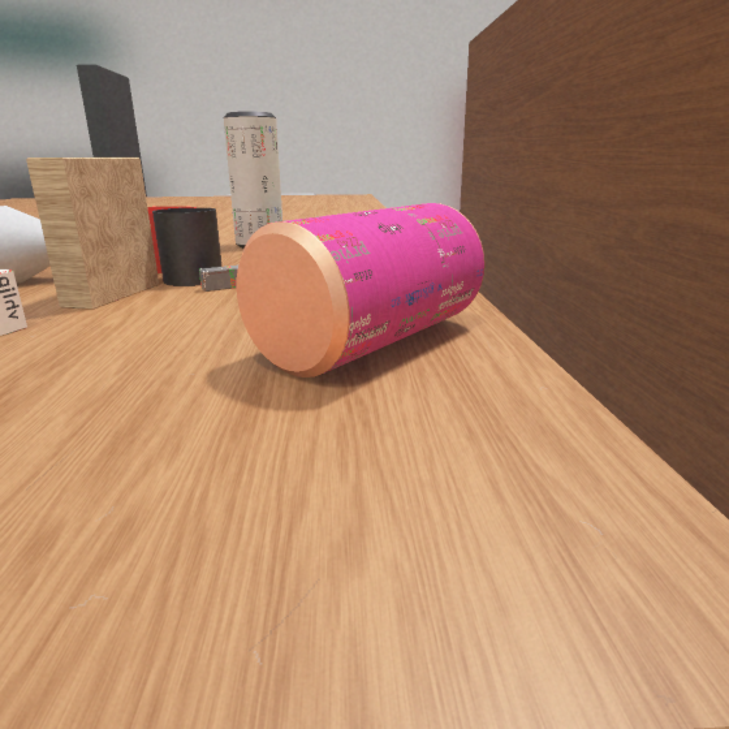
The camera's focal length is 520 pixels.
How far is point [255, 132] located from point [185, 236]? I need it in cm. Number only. 19.2
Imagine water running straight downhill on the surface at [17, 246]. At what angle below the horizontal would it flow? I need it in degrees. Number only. 87
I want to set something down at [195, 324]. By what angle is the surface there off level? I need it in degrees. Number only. 0
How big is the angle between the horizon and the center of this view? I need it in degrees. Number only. 21
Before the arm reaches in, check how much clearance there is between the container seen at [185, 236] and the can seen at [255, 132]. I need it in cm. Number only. 12.8
